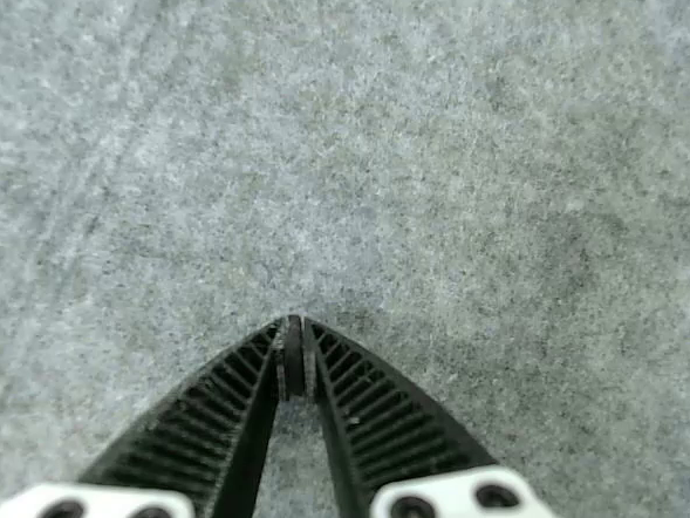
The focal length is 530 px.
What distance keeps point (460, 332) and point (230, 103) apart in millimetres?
95

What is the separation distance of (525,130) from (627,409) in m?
0.086

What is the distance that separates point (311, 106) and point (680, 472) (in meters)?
0.150

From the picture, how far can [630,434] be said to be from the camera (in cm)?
15.8

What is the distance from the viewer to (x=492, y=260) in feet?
0.519

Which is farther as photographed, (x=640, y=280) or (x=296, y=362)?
(x=640, y=280)

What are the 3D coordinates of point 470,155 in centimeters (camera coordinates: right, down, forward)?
(3.7, -3.1, 16.0)

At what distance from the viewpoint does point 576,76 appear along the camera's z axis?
163 millimetres

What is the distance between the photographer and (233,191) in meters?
0.154

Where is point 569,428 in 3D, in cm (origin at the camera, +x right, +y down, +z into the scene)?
(6.4, 4.8, 15.7)

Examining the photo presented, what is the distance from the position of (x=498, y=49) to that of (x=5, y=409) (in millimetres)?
177

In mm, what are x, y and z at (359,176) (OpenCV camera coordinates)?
(4, -24, 157)

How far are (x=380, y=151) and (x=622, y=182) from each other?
0.072 meters

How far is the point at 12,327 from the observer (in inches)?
5.85

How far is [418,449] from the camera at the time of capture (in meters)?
0.086

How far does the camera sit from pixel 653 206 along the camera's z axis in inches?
6.38

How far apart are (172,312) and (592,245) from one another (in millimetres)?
123

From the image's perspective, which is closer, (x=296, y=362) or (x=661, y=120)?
(x=296, y=362)

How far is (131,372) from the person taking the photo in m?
0.150

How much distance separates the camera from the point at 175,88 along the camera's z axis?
154 millimetres

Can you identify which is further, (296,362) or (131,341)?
(131,341)
